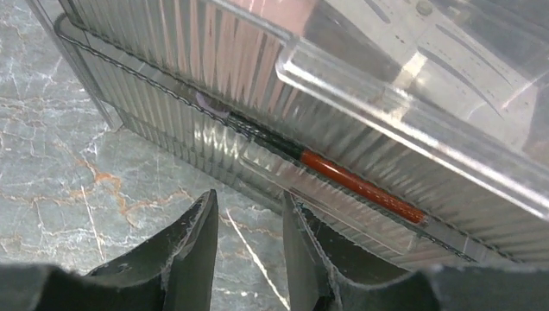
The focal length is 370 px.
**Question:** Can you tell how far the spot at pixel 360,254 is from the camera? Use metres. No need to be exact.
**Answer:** 0.09 metres

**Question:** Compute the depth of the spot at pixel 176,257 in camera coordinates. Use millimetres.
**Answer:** 80 millimetres

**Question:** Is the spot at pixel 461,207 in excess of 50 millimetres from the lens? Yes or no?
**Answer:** yes

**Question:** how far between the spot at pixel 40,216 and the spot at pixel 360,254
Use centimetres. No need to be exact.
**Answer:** 20 centimetres

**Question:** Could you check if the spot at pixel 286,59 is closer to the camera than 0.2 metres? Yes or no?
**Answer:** yes

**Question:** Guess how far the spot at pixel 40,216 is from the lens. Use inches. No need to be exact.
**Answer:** 8 inches

